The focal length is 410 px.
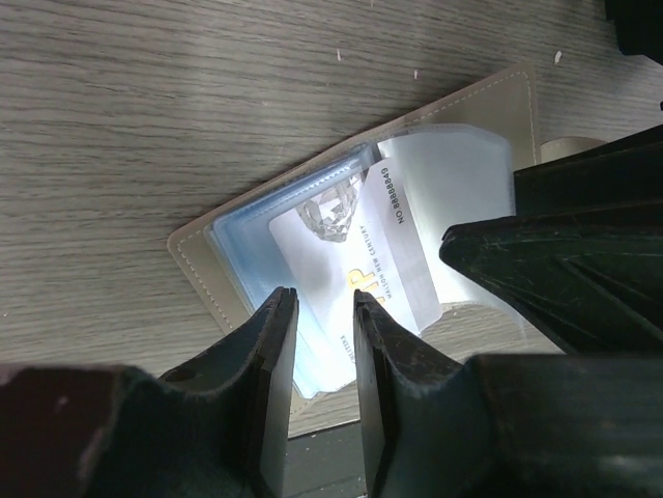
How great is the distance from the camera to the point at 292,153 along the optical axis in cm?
15.1

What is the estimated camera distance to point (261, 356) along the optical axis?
8.5 cm

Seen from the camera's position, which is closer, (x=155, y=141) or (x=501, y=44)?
(x=155, y=141)

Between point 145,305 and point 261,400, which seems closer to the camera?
point 261,400

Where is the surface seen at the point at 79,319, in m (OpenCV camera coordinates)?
(-0.087, 0.023, 0.139)

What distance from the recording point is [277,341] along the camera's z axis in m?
0.095

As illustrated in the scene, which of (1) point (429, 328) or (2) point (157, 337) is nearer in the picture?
(2) point (157, 337)

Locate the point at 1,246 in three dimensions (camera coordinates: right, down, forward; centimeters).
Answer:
(-10.1, -0.1, 12.2)

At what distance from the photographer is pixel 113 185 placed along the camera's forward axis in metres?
0.130

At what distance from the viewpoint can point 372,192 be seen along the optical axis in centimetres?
15.5

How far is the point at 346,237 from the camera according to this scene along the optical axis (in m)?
0.158

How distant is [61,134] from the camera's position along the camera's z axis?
119mm

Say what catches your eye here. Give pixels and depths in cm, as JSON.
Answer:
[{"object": "white card", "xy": [351, 249], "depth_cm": 16.1}]

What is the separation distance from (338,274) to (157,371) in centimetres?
8.0

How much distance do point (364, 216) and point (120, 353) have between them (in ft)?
0.342

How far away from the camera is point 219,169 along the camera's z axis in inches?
5.58

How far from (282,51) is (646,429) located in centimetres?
14.0
